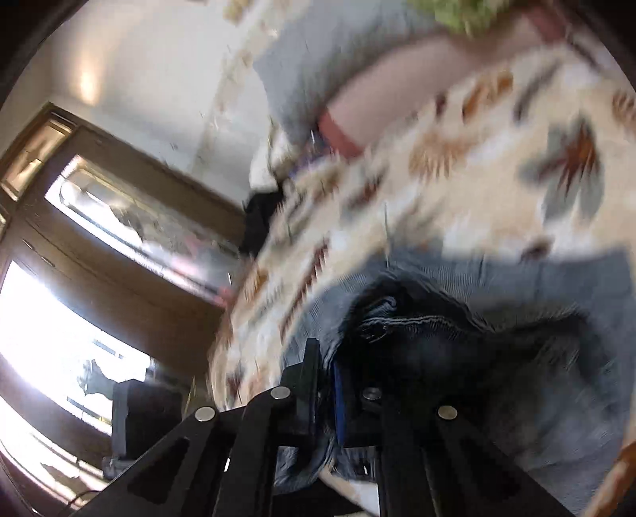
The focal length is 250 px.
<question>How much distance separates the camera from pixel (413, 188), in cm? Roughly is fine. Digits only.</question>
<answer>34</answer>
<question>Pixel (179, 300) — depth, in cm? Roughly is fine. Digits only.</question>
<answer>112</answer>
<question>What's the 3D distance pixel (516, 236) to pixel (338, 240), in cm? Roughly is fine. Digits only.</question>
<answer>32</answer>
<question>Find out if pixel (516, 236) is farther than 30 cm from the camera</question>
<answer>Nope</answer>
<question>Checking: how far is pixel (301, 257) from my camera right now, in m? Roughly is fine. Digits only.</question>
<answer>0.55</answer>
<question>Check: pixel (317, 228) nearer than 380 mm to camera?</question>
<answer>Nope</answer>
